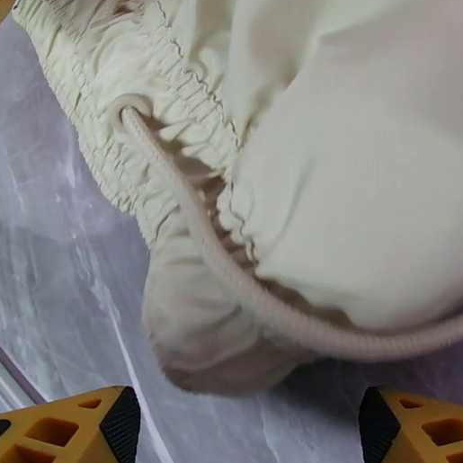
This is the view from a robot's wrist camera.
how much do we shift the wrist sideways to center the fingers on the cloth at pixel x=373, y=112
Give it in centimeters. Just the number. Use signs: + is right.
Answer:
1.9
